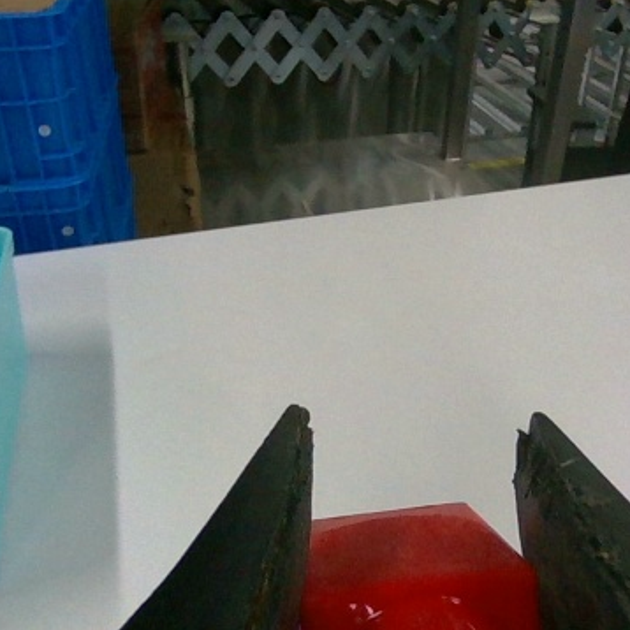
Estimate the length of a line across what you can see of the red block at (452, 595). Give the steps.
Actual size ≈ 2.8 cm
Edges: (303, 595), (537, 595)
Size in pixels = 537 − 303 = 234 px
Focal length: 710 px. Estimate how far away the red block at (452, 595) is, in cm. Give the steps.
Distance from the camera = focal length × actual size / size in pixels = 710 × 2.8 / 234 = 8.5 cm
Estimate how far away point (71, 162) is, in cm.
68.7
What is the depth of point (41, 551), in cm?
38.3
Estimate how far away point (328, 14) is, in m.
1.611
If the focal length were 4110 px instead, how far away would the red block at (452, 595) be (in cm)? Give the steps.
Distance from the camera = focal length × actual size / size in pixels = 4110 × 2.8 / 234 = 49.2 cm
